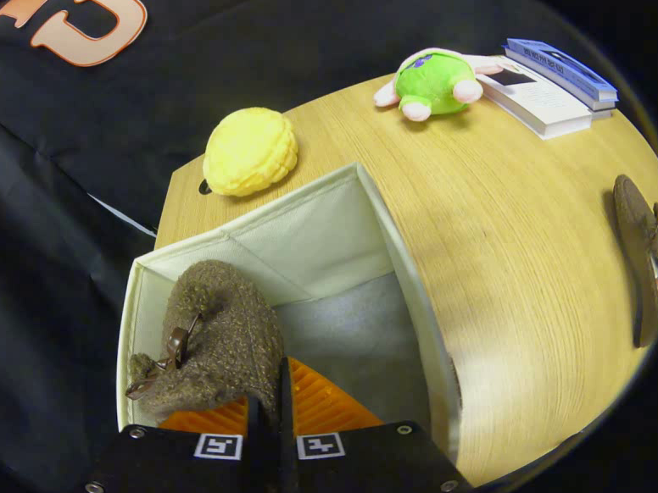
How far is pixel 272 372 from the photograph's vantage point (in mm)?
113

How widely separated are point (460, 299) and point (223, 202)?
1.329 ft

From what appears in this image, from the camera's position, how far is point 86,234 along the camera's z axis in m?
0.515

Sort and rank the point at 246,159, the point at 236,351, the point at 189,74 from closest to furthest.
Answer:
1. the point at 236,351
2. the point at 246,159
3. the point at 189,74

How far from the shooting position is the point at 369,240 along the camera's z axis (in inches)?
8.40

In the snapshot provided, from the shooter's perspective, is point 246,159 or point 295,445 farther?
point 246,159

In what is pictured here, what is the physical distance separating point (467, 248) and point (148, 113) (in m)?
0.712

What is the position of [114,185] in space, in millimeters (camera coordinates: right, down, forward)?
(-622, -214, 623)

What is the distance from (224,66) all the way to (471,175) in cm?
54.2

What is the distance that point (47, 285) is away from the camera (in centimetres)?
38.5

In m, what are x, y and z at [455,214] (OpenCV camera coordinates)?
(0.149, -0.041, 0.298)

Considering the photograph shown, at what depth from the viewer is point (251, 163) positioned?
350 millimetres

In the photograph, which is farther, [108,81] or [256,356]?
[108,81]

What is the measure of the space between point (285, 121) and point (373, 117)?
159 millimetres

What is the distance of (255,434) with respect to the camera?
0.236 feet

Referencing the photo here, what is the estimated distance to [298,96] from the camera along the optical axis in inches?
22.16

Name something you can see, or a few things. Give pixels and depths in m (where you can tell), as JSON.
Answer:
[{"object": "brown woolly shoe", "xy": [217, 338], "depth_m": 0.117}, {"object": "green plush toy", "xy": [432, 84], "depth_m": 0.295}, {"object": "yellow plush toy", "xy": [248, 152], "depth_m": 0.347}, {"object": "open storage box", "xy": [408, 270]}]

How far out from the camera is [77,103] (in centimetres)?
37.3
